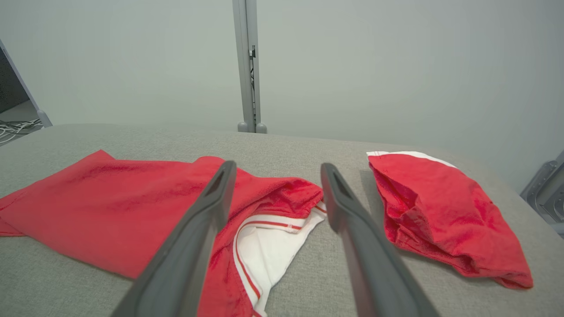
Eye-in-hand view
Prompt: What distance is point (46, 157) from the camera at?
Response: It's about 39.4 centimeters away.

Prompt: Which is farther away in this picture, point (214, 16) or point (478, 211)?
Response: Looks like point (214, 16).

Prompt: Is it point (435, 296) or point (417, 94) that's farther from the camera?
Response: Point (417, 94), I'd say.

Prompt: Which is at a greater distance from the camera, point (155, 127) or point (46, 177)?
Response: Point (155, 127) is the more distant one.

